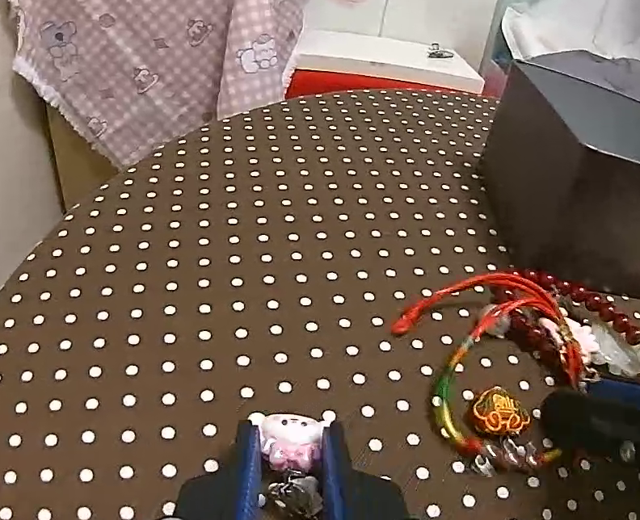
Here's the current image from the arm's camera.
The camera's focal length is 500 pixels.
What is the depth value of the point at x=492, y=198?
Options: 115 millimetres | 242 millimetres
242 millimetres

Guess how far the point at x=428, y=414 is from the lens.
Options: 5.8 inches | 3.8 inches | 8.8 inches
5.8 inches

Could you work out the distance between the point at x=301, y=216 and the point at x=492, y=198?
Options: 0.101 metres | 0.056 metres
0.101 metres

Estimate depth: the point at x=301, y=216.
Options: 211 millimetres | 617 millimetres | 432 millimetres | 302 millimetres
211 millimetres

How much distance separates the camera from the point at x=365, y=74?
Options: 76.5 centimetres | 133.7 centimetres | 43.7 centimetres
133.7 centimetres

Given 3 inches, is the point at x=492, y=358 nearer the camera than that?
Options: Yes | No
No

